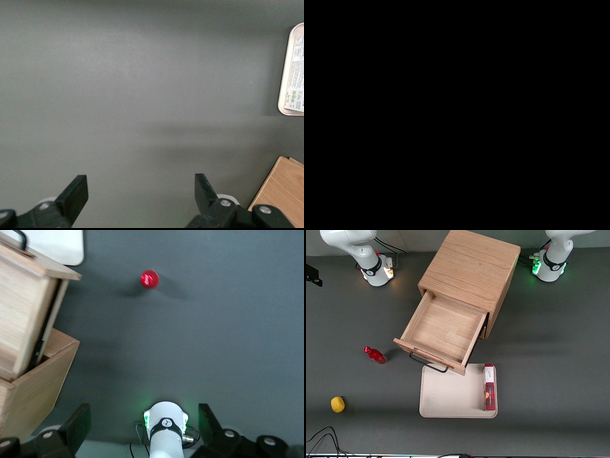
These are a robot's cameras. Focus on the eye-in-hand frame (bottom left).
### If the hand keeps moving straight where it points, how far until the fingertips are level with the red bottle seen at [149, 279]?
approximately 0.312 m

